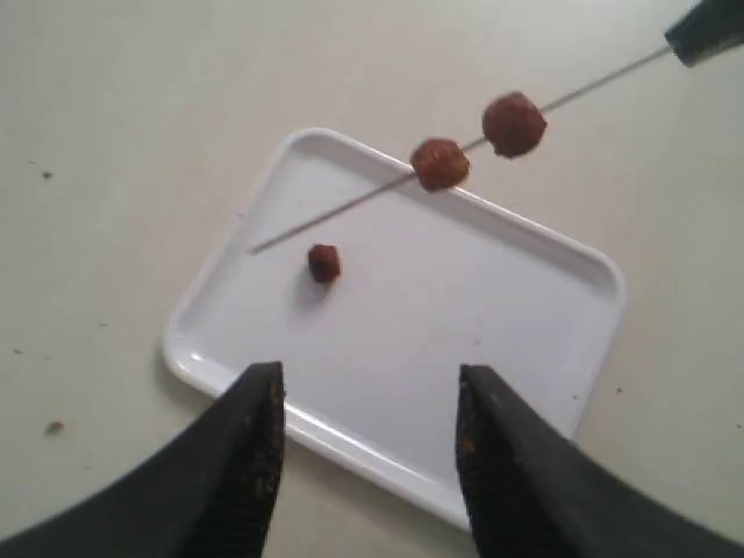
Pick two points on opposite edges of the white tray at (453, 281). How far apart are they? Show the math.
Real size: about 25.5 cm
Opposite edges: (232, 234), (579, 416)
Size in the image = sqrt((579 - 232)^2 + (416 - 234)^2) = 392 px
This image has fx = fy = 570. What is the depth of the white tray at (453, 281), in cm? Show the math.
Depth = focal length * real size / size in the image = 570 * 25.5 / 392 = 37.1 cm
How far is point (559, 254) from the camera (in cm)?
39.1
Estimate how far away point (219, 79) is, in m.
0.43
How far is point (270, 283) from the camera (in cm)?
38.4
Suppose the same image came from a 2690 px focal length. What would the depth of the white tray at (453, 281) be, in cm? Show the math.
Depth = focal length * real size / size in the image = 2690 * 25.5 / 392 = 175.0 cm
